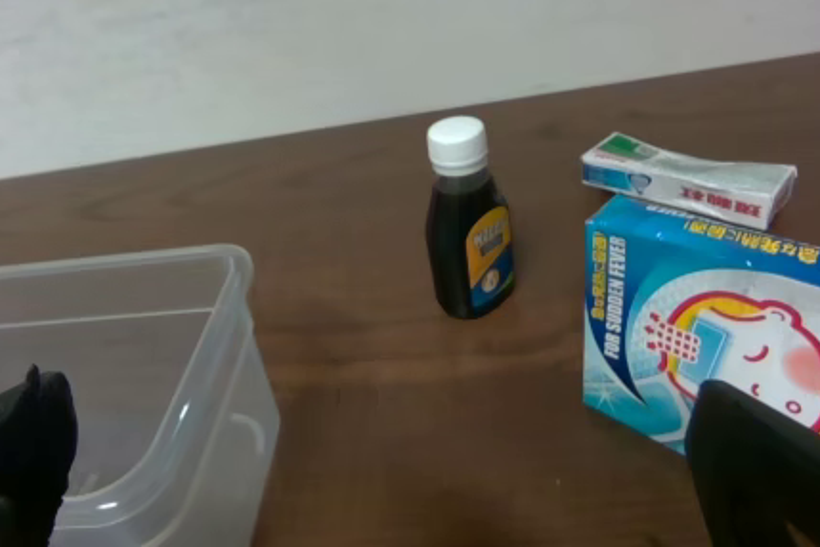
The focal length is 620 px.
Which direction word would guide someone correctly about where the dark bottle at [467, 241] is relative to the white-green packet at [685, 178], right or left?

left

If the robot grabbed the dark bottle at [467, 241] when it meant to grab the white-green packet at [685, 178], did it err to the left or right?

left

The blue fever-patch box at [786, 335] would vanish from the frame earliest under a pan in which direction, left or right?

left

